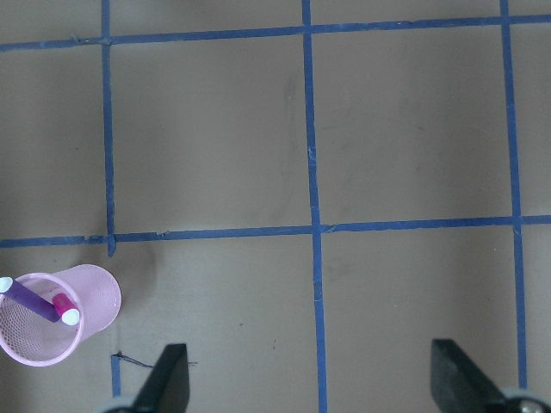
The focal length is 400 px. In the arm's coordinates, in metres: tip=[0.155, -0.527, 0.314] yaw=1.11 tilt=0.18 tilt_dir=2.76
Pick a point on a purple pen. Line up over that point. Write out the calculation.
Purple pen: at (12, 288)
Going straight down, the gripper lands at: (293, 274)
Offset right in the picture ≈ -0.247 m
Offset up in the picture ≈ 0.005 m (measured parallel to the ground, though from here the point appears below the landing spot)
Picture right, in the arm's axes = (cos(yaw), sin(yaw)) = (cos(1.11), sin(1.11)) = (0.445, 0.896)
Picture up, in the arm's axes = (-sin(yaw), cos(yaw)) = (-0.896, 0.445)
Move = offset right × picture right + offset up × picture up = -0.247 × (0.445, 0.896) + 0.005 × (-0.896, 0.445) = (-0.114, -0.219) m
Goal = tip + move = (0.155, -0.527) + (-0.114, -0.219) = (0.041, -0.746) m
Distance to move = √((-0.114)² + (-0.219)²) = 0.247 m
Lined up before moving (within 0.02 m)? 0.247 ≥ 0.02, so no
